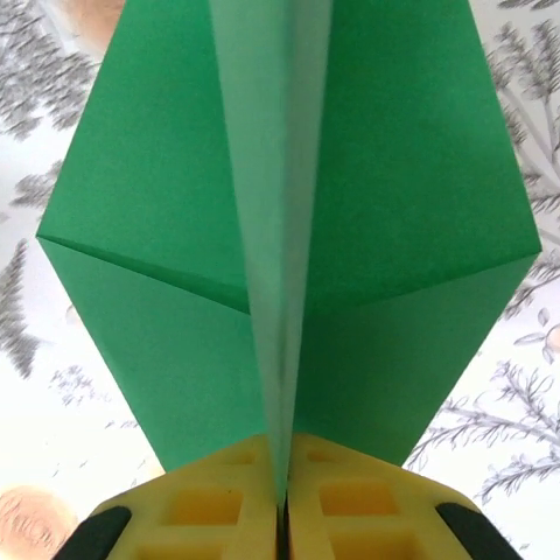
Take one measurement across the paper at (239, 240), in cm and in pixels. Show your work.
Real size ≈ 8.3 cm
Opposite edges: (69, 293), (513, 157)
Size in pixels = √((513 − 69)² + (293 − 157)²) = 464 px
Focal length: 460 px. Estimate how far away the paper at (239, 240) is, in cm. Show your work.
Distance = focal length × real size ÷ size in pixels = 460 × 8.3 ÷ 464 = 8.2 cm
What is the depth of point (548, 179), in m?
0.138
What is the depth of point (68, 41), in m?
0.139
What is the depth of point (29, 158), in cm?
14.7
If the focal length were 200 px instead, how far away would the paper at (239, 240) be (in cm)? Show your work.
Distance = focal length × real size ÷ size in pixels = 200 × 8.3 ÷ 464 = 3.6 cm
